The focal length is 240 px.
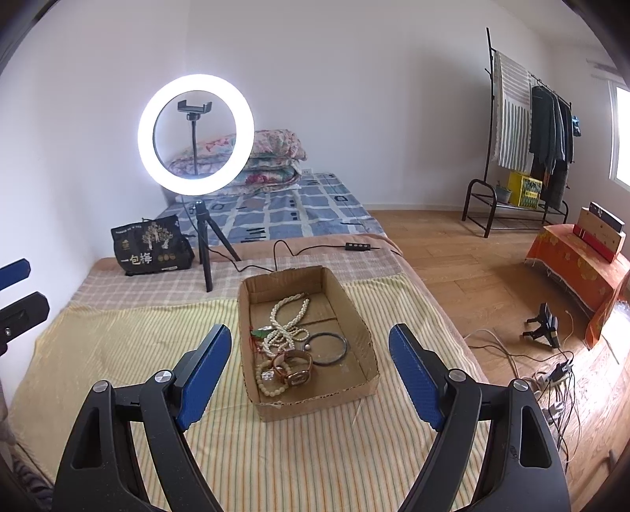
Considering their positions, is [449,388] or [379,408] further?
[379,408]

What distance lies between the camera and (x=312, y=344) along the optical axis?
0.38 meters

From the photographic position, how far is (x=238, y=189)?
1196mm

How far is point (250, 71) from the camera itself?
121.0 centimetres

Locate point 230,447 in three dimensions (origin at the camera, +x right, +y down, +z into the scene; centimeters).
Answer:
(-10.2, 23.8, 23.2)

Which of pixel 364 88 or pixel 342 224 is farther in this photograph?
pixel 364 88

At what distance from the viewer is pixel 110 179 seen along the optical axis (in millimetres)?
654

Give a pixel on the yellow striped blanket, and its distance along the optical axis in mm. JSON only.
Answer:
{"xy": [118, 355], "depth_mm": 333}

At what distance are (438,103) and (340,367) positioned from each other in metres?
1.98

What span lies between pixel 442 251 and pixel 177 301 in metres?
1.36

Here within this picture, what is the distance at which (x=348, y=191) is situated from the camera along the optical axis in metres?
1.22

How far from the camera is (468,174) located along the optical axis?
5.605 ft

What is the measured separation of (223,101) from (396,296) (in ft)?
1.68

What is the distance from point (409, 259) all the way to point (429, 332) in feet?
2.96

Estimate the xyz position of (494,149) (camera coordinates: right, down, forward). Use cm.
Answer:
(147.8, -90.2, 136.4)

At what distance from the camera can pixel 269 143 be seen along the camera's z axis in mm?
1072

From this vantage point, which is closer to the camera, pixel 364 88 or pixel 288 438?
pixel 288 438

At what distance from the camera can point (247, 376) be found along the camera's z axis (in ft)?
0.90
